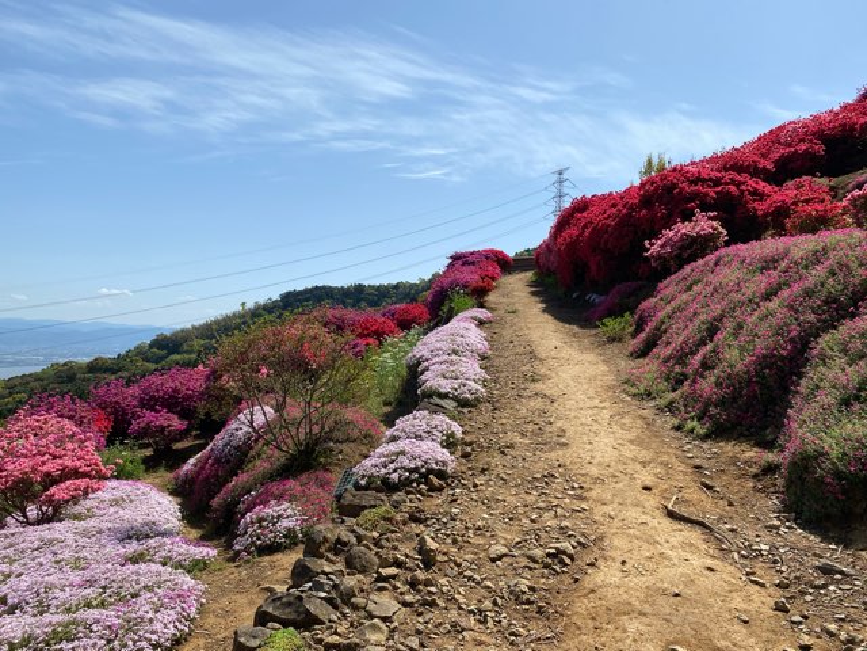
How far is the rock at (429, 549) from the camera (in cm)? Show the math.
Endpoints: (427, 535), (427, 567)
Real size ~ 29.4 cm
Size in pixels = 567 - 535 = 32 px
Focal length ~ 560 px
Distance from the camera = focal length * real size / size in pixels = 560 * 29.4 / 32 = 514.5 cm
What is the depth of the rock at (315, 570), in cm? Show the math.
Endpoints: (290, 584), (337, 567)
Real size ~ 43.0 cm
Size in pixels = sqrt((337 - 290)**2 + (584 - 567)**2) = 50 px
Distance from the camera = focal length * real size / size in pixels = 560 * 43.0 / 50 = 481.6 cm
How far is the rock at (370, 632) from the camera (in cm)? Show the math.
Endpoints: (355, 632), (388, 632)
Real size ~ 24.2 cm
Size in pixels = 388 - 355 = 33 px
Distance from the camera = focal length * real size / size in pixels = 560 * 24.2 / 33 = 410.7 cm
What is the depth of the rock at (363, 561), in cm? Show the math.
Endpoints: (344, 560), (378, 560)
Real size ~ 30.7 cm
Size in pixels = 378 - 344 = 34 px
Distance from the camera = focal length * real size / size in pixels = 560 * 30.7 / 34 = 505.6 cm
